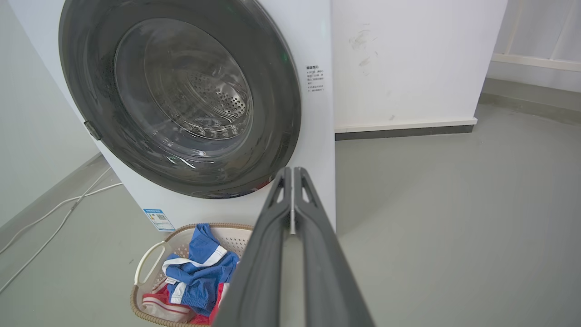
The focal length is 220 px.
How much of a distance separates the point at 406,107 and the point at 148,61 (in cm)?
99.4

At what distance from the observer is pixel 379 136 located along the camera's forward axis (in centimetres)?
110.7

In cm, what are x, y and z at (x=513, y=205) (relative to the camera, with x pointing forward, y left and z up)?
(69.5, -72.7, -13.7)

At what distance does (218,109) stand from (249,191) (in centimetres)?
20.1

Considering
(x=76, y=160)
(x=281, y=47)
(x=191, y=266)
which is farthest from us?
(x=76, y=160)

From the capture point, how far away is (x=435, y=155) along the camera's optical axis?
0.943 metres

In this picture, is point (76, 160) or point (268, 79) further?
point (76, 160)

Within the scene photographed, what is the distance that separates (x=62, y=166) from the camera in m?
1.103

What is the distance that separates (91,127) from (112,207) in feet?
2.151

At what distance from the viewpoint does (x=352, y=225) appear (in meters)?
0.733

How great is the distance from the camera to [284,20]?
0.353 meters

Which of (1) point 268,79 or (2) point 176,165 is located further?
(2) point 176,165

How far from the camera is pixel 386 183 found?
856mm

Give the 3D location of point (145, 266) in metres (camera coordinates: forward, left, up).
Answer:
(0.531, 0.342, -0.249)

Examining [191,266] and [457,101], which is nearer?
[191,266]

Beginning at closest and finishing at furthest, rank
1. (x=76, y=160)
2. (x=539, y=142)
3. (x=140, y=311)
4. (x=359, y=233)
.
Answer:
(x=140, y=311) → (x=359, y=233) → (x=539, y=142) → (x=76, y=160)

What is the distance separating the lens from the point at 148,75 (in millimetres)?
469

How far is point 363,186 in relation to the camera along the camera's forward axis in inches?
33.96

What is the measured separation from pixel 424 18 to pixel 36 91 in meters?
1.678

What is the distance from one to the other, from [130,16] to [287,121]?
1.042 ft

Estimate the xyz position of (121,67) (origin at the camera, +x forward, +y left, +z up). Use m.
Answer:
(0.453, 0.343, 0.196)

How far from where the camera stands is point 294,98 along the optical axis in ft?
1.246

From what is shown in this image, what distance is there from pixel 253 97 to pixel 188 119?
207 millimetres
